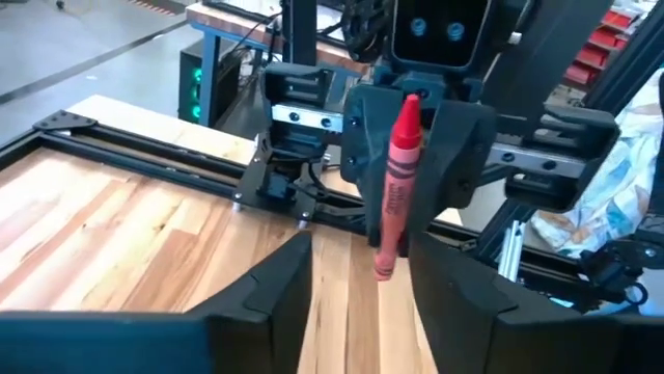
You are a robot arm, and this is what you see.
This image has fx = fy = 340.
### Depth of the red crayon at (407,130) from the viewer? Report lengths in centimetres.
Along the camera's viewing axis, the red crayon is 9.5 cm out.

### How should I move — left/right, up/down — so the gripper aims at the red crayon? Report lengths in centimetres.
Lining the jaws up with the red crayon requires a translation of 1.1 cm right and 3.9 cm up.

